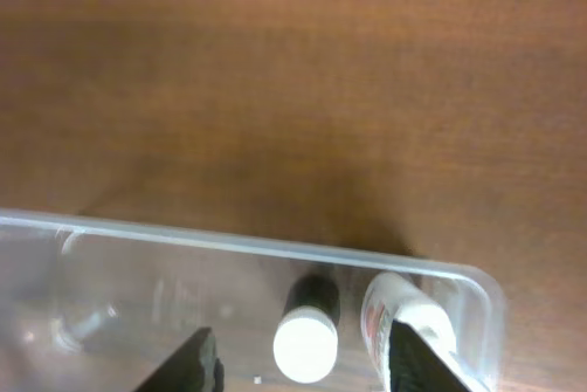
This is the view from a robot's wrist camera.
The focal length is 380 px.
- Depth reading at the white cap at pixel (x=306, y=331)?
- about 0.179 metres
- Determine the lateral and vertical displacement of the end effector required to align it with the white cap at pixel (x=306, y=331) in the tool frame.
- right: 0.009 metres, then down: 0.055 metres
